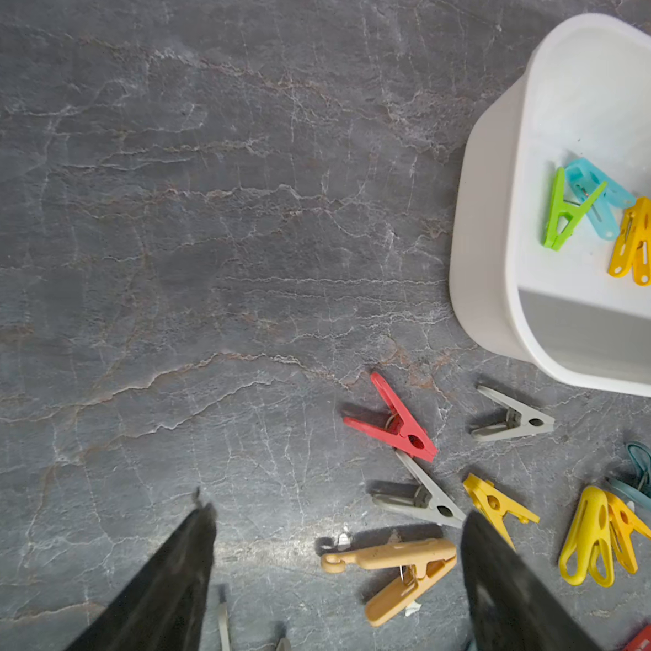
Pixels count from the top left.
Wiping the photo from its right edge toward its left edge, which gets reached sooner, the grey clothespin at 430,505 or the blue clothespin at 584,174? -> The blue clothespin.
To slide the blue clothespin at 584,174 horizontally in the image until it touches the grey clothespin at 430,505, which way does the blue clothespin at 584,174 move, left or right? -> Left.
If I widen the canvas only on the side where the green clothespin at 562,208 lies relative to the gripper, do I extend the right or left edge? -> Right.
